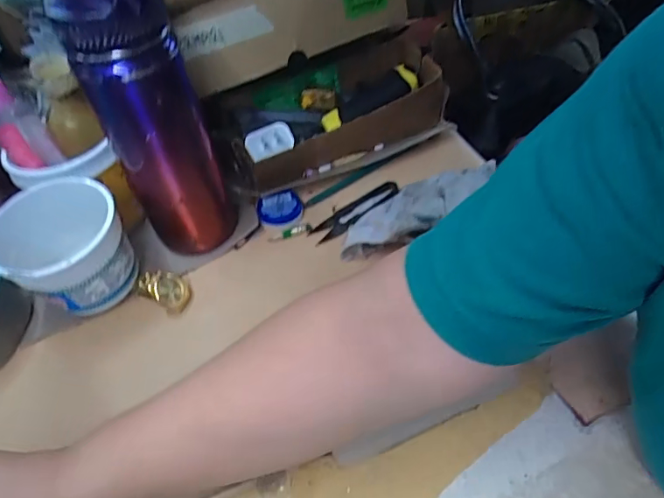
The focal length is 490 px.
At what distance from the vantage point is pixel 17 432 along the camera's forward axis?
33.3 cm

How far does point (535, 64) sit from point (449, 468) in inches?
23.56

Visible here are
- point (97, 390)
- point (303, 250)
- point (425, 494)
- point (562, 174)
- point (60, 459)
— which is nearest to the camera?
point (562, 174)

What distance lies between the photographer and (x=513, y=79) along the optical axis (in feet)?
2.09

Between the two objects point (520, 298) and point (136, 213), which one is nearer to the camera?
point (520, 298)

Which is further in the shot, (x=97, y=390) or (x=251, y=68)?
(x=251, y=68)

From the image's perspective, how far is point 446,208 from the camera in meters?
0.45

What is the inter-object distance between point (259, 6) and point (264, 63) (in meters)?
0.05

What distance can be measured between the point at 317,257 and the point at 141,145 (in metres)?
0.17

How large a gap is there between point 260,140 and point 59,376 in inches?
9.81

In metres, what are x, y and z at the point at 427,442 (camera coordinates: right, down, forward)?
(0.061, 0.124, 0.307)

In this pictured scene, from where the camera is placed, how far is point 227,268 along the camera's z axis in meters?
0.43

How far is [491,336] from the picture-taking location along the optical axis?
0.755 feet

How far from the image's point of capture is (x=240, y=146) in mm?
441

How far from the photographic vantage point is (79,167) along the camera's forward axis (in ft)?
1.28

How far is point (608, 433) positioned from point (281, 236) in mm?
293

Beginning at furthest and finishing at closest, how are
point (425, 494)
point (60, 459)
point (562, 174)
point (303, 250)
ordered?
point (303, 250)
point (425, 494)
point (60, 459)
point (562, 174)

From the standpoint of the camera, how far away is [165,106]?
13.44 inches

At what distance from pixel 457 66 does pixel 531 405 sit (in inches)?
21.85

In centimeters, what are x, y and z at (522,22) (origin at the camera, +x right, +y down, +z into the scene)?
(27.2, -32.1, 70.0)

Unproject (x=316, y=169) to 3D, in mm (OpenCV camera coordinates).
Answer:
(-15, -79, 488)

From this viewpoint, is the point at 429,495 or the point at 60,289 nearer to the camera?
the point at 429,495

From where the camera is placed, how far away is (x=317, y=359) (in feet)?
0.83
